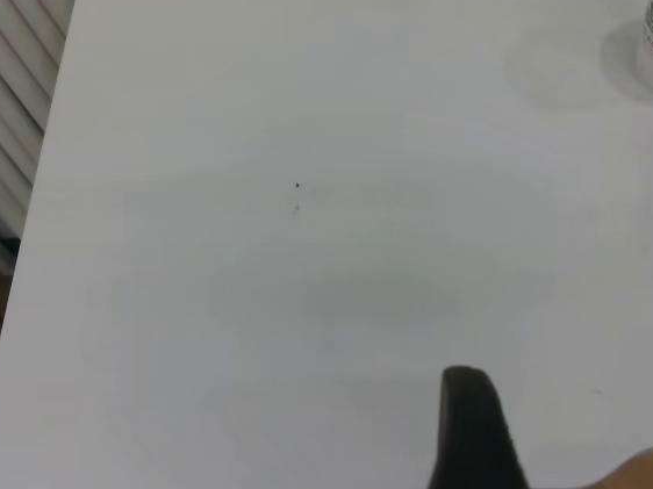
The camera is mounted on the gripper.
Seen from the camera, which is farther off, the spot at (472, 106) or the spot at (437, 335)? Use a full sentence. Answer: Measured from the camera, the farther of the spot at (472, 106) and the spot at (437, 335) is the spot at (472, 106).
So how far is the spot at (460, 114) from the spot at (388, 15)? Measure in millimeters. Use a full sentence. Answer: Taking depth into account, the spot at (460, 114) and the spot at (388, 15) are 121 mm apart.
Estimate the camera's range to the spot at (377, 162). Measure in millimeters. Use a full sentence. Answer: In camera coordinates, the spot at (377, 162) has a depth of 557 mm.
